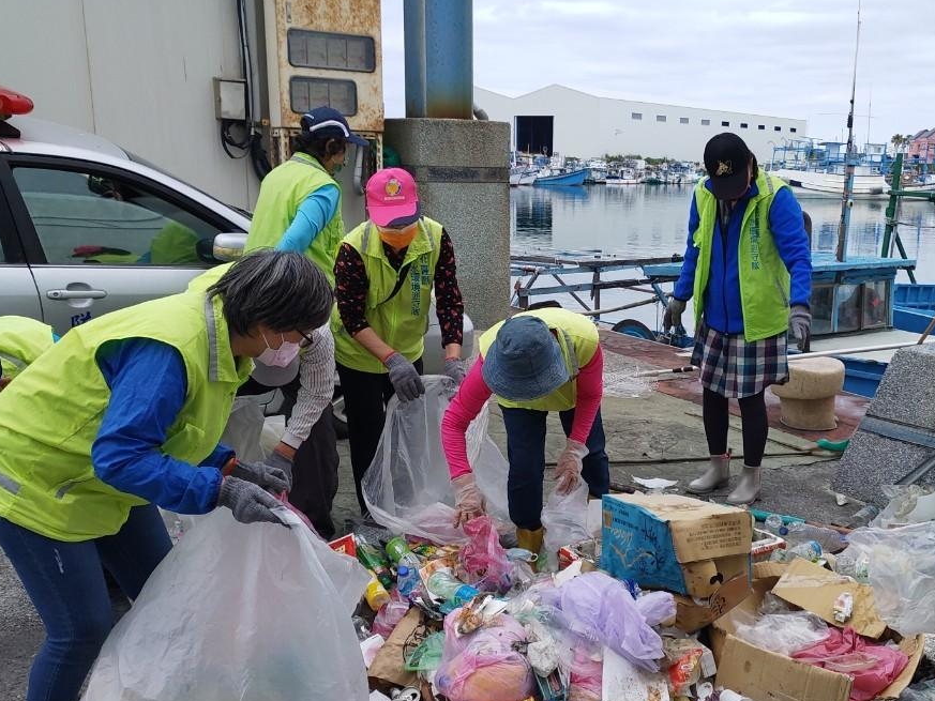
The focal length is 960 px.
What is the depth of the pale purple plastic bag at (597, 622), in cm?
283.0
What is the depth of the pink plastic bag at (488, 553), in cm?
338.3
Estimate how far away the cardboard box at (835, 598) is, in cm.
317.4
